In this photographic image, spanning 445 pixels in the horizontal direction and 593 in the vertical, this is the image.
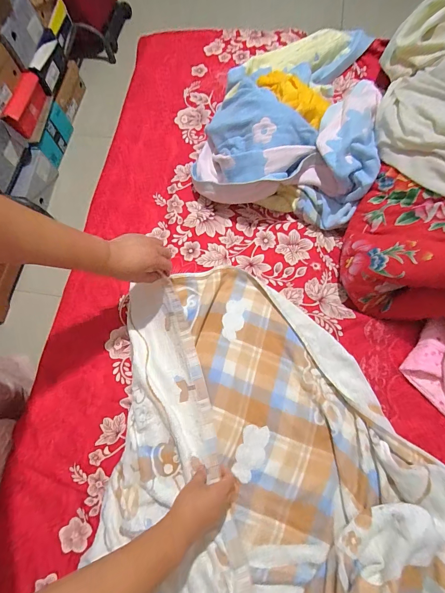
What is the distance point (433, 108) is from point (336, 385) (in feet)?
1.666

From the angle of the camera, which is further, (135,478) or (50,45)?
(50,45)

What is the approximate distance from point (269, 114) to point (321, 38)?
1.227 feet

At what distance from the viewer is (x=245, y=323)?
618mm

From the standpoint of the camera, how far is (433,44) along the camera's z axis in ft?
1.873

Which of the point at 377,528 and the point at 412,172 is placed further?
the point at 412,172

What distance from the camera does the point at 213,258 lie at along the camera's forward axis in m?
0.670

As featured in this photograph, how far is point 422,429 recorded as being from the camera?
0.536 metres

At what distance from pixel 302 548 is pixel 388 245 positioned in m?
0.516

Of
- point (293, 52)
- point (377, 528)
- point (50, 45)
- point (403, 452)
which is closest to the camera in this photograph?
point (377, 528)

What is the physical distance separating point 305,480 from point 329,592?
5.60 inches

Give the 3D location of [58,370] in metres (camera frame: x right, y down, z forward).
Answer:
(-0.322, 0.146, 0.605)

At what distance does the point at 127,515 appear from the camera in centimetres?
51.4

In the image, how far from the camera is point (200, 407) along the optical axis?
1.846 ft

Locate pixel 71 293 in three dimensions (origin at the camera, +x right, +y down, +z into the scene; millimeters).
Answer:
(-324, -6, 664)

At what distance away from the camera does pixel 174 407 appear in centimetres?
57.1

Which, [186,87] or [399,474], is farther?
[186,87]

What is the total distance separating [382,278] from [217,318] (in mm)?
309

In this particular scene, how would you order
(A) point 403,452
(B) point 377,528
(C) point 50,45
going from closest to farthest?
(B) point 377,528 → (A) point 403,452 → (C) point 50,45

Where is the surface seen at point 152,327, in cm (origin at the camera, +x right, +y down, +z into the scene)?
(-14.0, 6.2, 61.2)

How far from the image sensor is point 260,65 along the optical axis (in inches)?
29.40

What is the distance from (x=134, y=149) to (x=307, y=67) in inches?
17.41

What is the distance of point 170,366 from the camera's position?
1.934 feet
